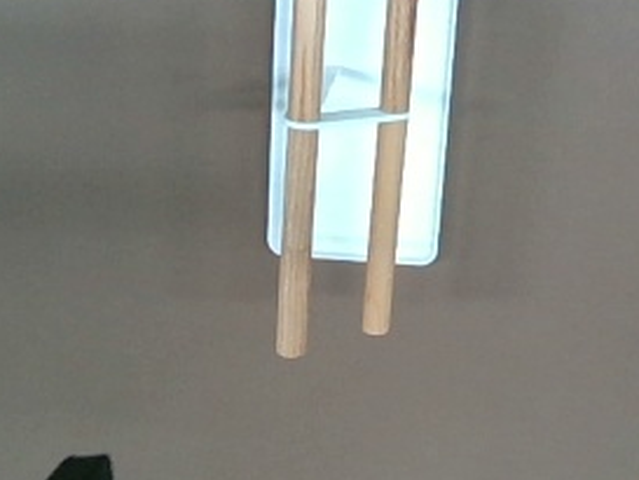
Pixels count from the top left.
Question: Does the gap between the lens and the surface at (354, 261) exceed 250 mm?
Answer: yes

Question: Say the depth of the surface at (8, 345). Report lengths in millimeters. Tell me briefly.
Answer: The surface at (8, 345) sits about 631 mm away.

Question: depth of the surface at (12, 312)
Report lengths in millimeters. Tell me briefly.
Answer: 622 mm.

